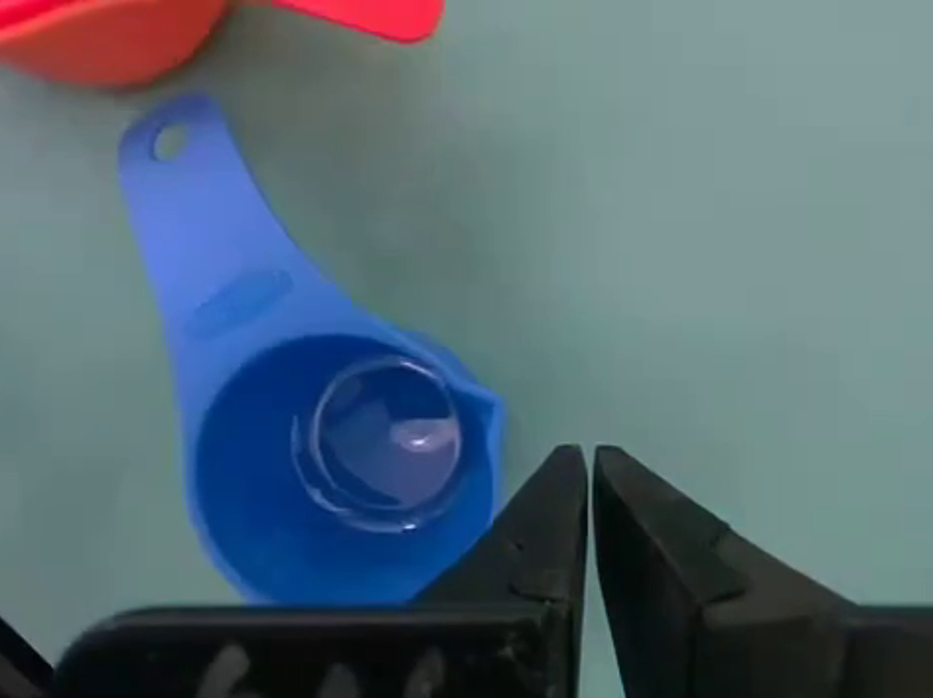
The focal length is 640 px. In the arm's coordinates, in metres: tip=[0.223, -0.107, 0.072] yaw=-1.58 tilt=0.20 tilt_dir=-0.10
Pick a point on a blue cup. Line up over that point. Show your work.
Blue cup: pixel (342, 422)
Where the gripper would land: (560, 386)
Error right in the image ~ -0.063 m
Error up in the image ~ -0.010 m
Image right, in the arm's axes = (cos(yaw), sin(yaw)) = (cos(-1.58), sin(-1.58)) = (-0.009, -1.000)
Image up, in the arm's axes = (-sin(yaw), cos(yaw)) = (1.000, -0.009)
Move = error right * image right + error up * image up = -0.063 * (-0.009, -1.000) + (-0.010) * (1.000, -0.009) = (-0.009, 0.063) m
Goal = tip + move = (0.223, -0.107) + (-0.009, 0.063) = (0.214, -0.044) m
Distance to move = sqrt((-0.009)**2 + 0.063**2) = 0.064 m
Lined up to begin with (within 0.02 m)? 0.064 >= 0.02, so no
